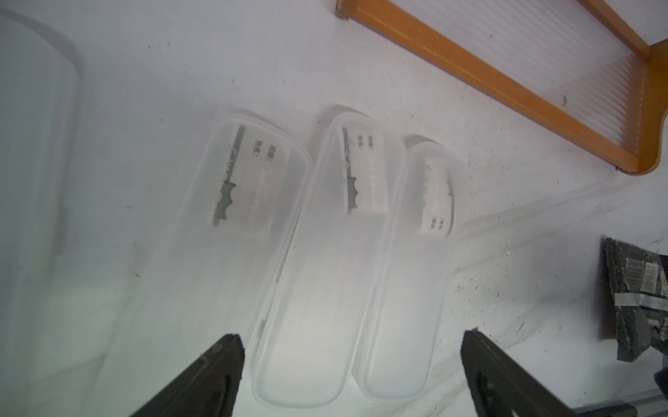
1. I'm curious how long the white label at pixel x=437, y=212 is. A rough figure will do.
7 centimetres
